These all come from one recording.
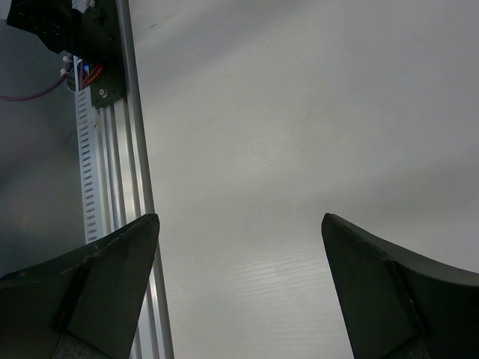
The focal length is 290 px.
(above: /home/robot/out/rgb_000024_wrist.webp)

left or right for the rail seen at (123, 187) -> left
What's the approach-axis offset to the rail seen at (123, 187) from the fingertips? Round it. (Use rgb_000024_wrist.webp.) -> roughly 8 inches
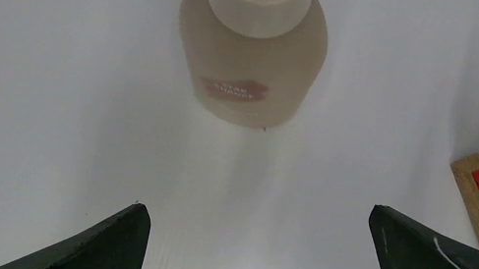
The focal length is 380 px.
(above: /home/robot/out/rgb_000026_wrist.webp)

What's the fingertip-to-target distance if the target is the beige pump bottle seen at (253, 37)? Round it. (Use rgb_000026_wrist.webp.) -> roughly 3 inches
